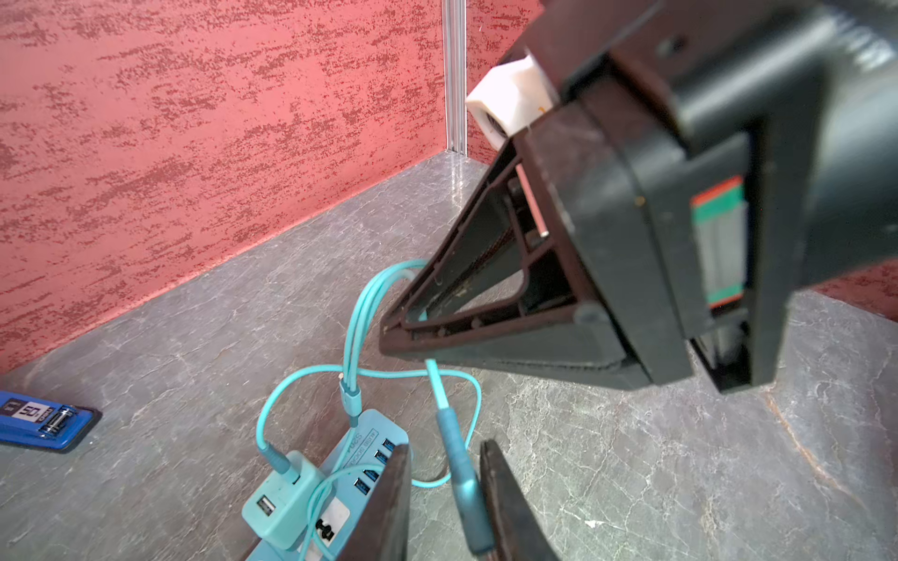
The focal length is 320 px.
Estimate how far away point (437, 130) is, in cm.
68.9
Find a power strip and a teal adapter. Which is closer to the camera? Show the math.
Power strip: at (379, 435), depth ≈ 25.4 cm
Teal adapter: at (276, 505), depth ≈ 18.5 cm
Compare the depths: 18.5 < 25.4
Closer to the camera: teal adapter
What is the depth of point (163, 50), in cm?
34.5
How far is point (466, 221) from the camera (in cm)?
10.0
